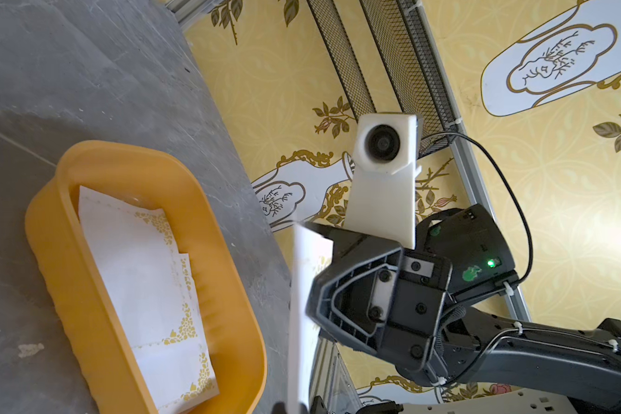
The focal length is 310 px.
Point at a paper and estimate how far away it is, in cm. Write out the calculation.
Location: (141, 265)
Opposite edges: (117, 200), (200, 402)
Apparent size = sqrt((200 - 117)^2 + (402 - 200)^2) = 218 px
True size ≈ 19.7 cm
Depth = focal length * true size / apparent size = 310 * 19.7 / 218 = 28.0 cm
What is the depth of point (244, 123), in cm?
69.3
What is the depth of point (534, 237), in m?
0.612
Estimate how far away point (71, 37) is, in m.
0.334
